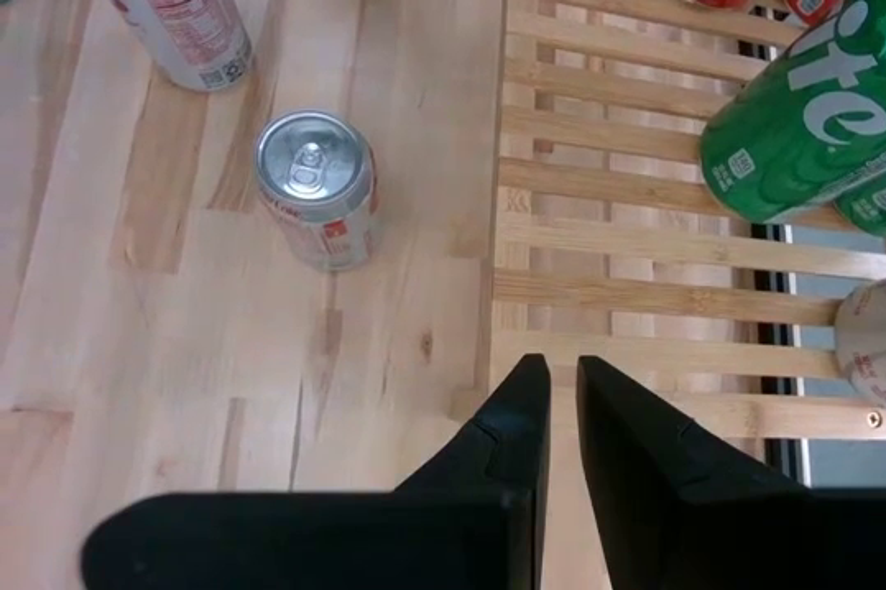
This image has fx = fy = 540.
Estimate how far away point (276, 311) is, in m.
0.370
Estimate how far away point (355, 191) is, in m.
0.282
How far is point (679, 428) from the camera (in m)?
0.073
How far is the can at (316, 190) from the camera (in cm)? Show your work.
True size ~ 5.7 cm
Edge pixels: (264, 199), (376, 181)
Apparent size = sqrt((376 - 264)**2 + (199 - 181)**2) = 113 px
Depth = focal length * true size / apparent size = 540 * 5.7 / 113 = 27.2 cm
